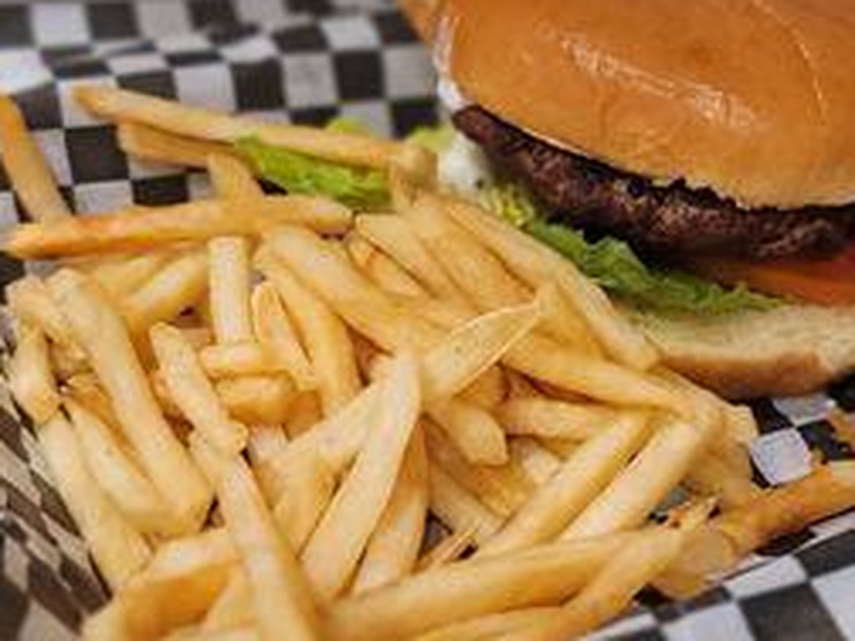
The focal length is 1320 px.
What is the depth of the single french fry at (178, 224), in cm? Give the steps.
Edge pixels: (5, 244), (350, 211)
True size ≈ 6.8 cm
Size in the image = √((350 − 5)² + (244 − 211)²) = 347 px
Distance = focal length × true size ÷ size in the image = 1320 × 6.8 ÷ 347 = 25.9 cm
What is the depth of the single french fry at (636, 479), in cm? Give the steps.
Edge pixels: (698, 421), (589, 538)
True size ≈ 2.6 cm
Size in the image = √((698 − 589)² + (538 − 421)²) = 160 px
Distance = focal length × true size ÷ size in the image = 1320 × 2.6 ÷ 160 = 21.4 cm
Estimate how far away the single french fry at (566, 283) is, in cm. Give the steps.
Edge pixels: (461, 201), (656, 366)
True size ≈ 4.8 cm
Size in the image = √((656 − 461)² + (366 − 201)²) = 255 px
Distance = focal length × true size ÷ size in the image = 1320 × 4.8 ÷ 255 = 24.8 cm
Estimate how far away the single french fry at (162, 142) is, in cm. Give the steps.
Edge pixels: (116, 126), (215, 153)
True size ≈ 2.3 cm
Size in the image = √((215 − 116)² + (153 − 126)²) = 103 px
Distance = focal length × true size ÷ size in the image = 1320 × 2.3 ÷ 103 = 29.5 cm
